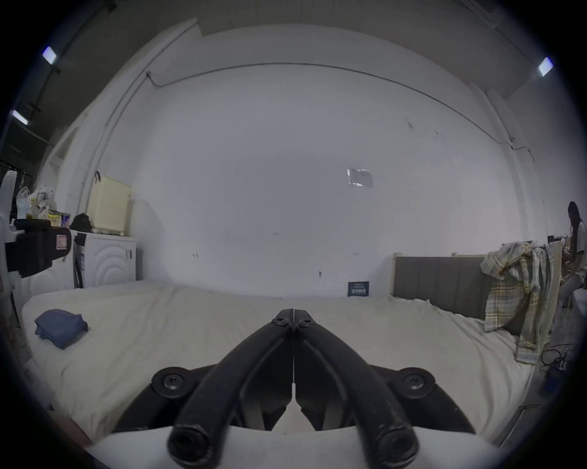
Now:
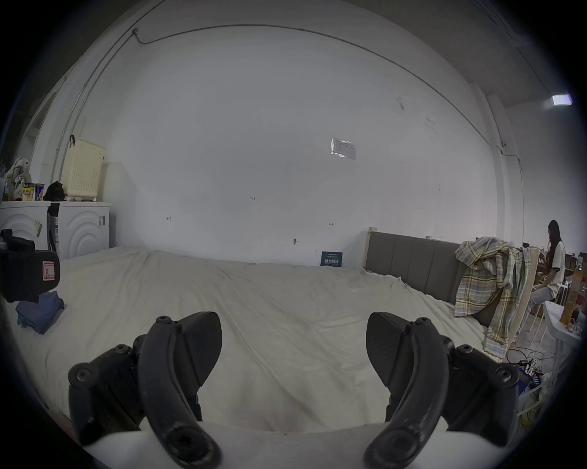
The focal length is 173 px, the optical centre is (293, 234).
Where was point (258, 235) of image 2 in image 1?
[283, 270]
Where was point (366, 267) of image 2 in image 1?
[393, 294]
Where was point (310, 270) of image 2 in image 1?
[337, 302]
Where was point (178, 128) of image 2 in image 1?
[200, 169]
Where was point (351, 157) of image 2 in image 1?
[368, 185]
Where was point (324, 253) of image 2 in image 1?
[350, 283]
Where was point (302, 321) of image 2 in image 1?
hidden
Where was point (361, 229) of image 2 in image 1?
[385, 256]
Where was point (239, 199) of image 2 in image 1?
[263, 236]
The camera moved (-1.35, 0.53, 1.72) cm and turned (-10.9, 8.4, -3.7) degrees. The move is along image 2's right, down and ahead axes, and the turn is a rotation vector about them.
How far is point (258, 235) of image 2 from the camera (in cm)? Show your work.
Same point in image 1: (283, 270)
Lens distortion: small
Without the rotation = (283, 270) rotated by (10.9, -8.4, 3.7) degrees = (256, 235)
Disparity in x = 256 - 258 = -2 px, too small to triangulate
Estimated depth ~ 122.5 cm
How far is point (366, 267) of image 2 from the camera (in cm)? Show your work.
Same point in image 1: (393, 294)
Lens distortion: too large to triangulate
Estimated depth ~ 125.3 cm
